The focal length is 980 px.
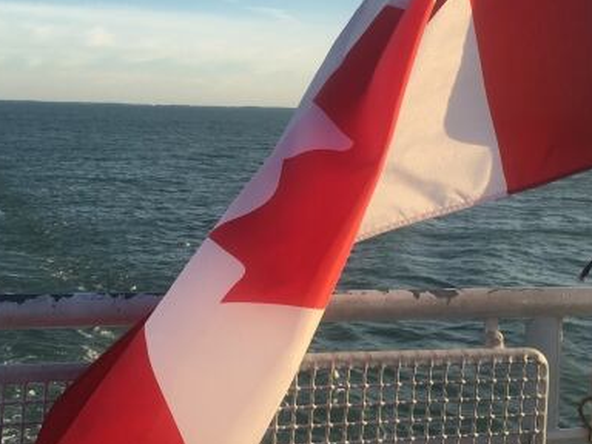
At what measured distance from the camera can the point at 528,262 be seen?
30822 mm

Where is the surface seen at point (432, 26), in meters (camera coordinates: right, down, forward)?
(0.31, -0.44, 2.22)

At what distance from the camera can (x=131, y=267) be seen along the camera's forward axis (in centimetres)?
2579

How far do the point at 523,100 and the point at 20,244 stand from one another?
26716 millimetres

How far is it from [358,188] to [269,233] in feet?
0.66

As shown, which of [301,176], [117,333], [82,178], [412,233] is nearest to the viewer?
[301,176]

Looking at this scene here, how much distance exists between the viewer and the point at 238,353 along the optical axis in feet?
6.40

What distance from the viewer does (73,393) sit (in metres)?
2.24

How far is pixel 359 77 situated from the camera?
6.79 ft

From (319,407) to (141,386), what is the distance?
2.46ft

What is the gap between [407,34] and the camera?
2.06 m

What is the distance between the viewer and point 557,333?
286 centimetres

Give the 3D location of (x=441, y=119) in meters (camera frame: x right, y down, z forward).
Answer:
(0.34, -0.24, 2.27)

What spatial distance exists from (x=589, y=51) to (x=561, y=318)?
98cm

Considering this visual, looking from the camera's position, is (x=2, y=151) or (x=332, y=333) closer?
(x=332, y=333)

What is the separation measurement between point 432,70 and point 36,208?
3641 cm

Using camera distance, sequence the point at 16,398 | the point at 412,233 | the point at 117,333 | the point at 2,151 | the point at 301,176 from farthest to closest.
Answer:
the point at 2,151, the point at 412,233, the point at 117,333, the point at 16,398, the point at 301,176

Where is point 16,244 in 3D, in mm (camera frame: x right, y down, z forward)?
(-7890, 629, 27508)

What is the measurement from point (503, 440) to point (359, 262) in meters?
25.9

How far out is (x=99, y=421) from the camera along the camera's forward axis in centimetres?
193

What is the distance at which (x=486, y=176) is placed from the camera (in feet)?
7.47

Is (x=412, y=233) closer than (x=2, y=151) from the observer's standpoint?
Yes
